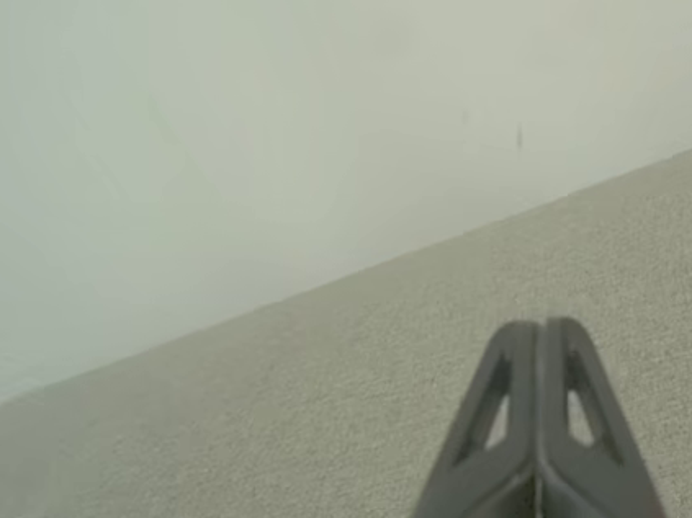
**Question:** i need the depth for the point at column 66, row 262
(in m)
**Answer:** 0.847 metres

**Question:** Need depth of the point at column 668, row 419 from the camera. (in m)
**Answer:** 0.256 metres

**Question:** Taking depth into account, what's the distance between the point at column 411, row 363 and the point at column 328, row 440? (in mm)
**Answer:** 52 millimetres

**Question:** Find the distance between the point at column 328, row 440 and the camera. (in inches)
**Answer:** 14.4 inches

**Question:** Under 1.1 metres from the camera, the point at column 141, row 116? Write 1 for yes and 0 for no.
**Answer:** 1

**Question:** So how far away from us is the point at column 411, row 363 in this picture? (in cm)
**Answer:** 38.3 centimetres

